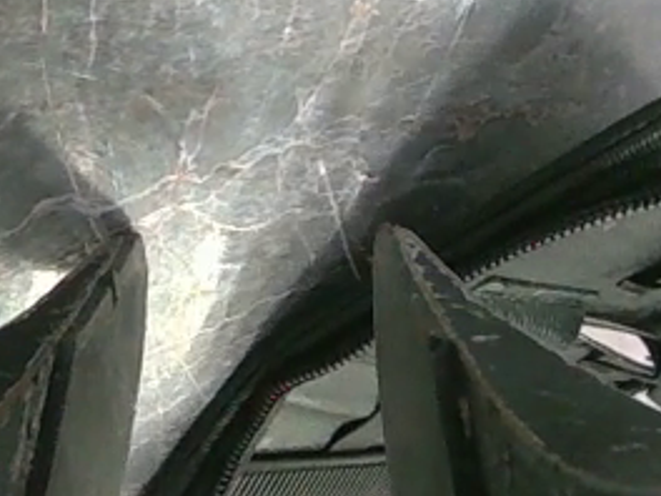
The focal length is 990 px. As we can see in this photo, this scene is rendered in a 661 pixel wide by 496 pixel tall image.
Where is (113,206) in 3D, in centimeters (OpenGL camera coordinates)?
(-3.1, 0.6, -14.0)

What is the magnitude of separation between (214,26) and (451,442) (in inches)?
2.66

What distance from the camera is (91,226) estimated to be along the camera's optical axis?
140 mm

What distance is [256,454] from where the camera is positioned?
0.21 metres

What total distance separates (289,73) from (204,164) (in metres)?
0.02

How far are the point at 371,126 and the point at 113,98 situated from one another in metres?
0.06

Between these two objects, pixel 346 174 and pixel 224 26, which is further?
pixel 346 174

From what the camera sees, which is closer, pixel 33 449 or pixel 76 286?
pixel 33 449

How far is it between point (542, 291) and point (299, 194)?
0.07 metres

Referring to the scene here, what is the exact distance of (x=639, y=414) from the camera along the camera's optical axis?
0.08 m

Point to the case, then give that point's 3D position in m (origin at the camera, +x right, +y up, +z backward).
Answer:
(652,246), at (0.068, 0.001, -0.214)

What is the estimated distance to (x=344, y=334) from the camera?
0.670ft

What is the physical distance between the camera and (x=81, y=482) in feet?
0.32

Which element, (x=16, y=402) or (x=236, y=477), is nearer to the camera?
(x=16, y=402)

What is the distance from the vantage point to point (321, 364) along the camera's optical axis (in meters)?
0.20

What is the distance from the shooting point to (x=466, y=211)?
21.5 centimetres

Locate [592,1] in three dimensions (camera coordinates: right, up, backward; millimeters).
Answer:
(51, 48, -191)

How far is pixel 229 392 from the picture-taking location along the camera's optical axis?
202 mm
